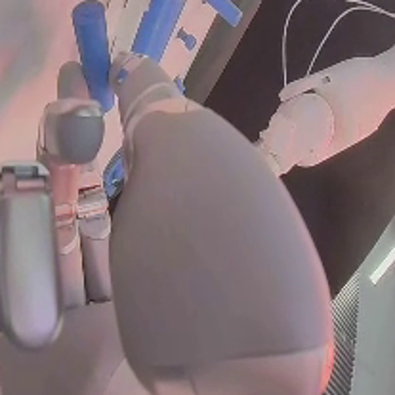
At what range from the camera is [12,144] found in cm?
13.5

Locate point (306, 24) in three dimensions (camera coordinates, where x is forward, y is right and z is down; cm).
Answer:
(65.9, 33.8, -38.1)

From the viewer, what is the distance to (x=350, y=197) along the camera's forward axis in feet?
3.350

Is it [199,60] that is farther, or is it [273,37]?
[273,37]

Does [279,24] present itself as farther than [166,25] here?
Yes

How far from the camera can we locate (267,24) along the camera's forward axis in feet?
2.245

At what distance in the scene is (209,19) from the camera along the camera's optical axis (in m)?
0.322

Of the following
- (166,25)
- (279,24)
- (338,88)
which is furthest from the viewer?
(279,24)

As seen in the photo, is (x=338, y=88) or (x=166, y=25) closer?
(x=166, y=25)

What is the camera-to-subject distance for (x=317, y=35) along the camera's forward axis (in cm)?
66.9

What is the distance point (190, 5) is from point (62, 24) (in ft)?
0.534

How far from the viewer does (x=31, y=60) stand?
0.108 metres

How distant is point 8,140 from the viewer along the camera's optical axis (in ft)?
0.425

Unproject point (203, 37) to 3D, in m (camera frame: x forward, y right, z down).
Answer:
(0.346, 0.015, -0.185)

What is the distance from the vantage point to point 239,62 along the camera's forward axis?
769 millimetres

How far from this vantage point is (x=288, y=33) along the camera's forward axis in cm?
68.1

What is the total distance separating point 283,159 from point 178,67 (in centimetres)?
19.5

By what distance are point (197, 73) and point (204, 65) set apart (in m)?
0.034

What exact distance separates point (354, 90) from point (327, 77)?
0.046 meters

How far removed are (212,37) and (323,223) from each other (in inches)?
35.89

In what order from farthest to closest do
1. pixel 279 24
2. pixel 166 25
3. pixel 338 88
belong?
pixel 279 24 > pixel 338 88 > pixel 166 25

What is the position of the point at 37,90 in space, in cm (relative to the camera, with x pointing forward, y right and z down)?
(12.7, -9.6, -5.1)
